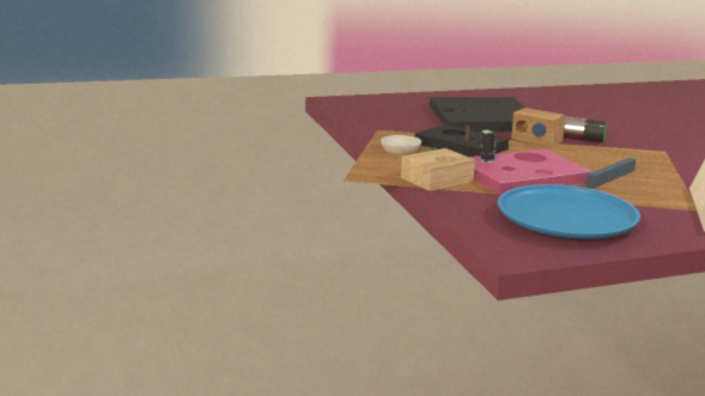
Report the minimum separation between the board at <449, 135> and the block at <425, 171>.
~0.069 meters
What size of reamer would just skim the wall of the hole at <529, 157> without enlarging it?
~0.045 meters
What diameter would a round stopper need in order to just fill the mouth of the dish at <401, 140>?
~0.051 meters
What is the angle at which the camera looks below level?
~20 degrees
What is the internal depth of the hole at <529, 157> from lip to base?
~0.012 meters
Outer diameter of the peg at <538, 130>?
~0.021 meters
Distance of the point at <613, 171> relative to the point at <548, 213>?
~0.177 meters
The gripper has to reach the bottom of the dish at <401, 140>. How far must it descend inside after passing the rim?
~0.010 meters
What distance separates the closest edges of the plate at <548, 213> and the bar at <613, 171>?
~0.047 meters
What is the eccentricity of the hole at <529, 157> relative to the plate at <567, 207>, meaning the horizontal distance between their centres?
~0.193 meters
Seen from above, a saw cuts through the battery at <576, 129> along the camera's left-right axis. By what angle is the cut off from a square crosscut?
~67 degrees
